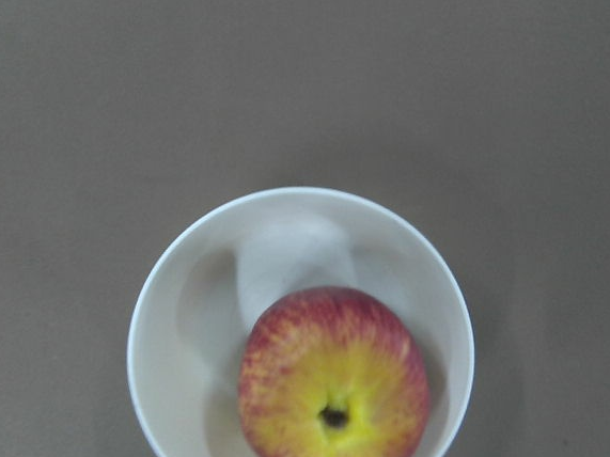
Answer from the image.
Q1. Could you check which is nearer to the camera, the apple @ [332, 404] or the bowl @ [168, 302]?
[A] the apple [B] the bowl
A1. [A]

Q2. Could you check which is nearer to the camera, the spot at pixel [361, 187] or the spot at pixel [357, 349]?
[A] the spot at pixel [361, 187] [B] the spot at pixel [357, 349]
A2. [B]

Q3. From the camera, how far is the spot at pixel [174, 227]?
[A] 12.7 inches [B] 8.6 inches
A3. [B]

